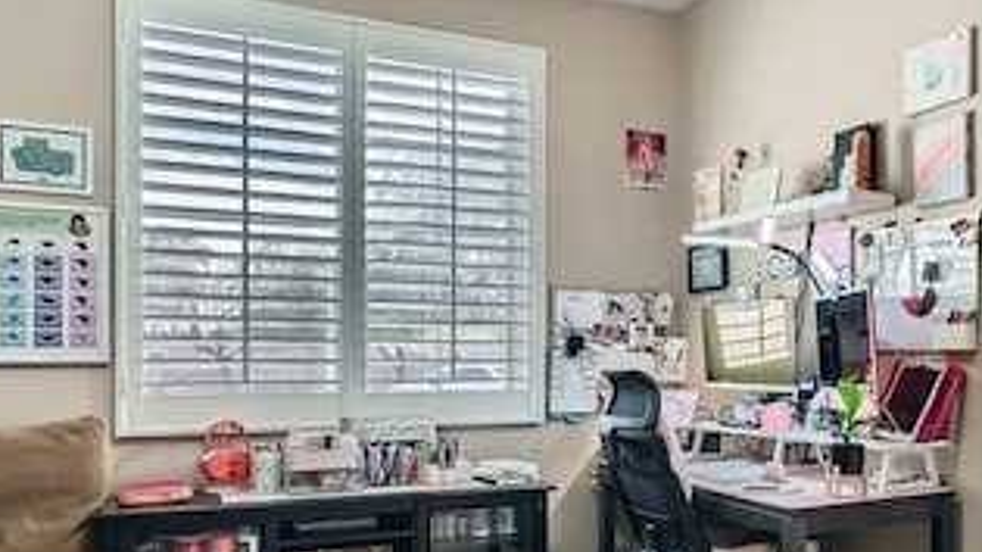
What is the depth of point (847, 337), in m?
2.878
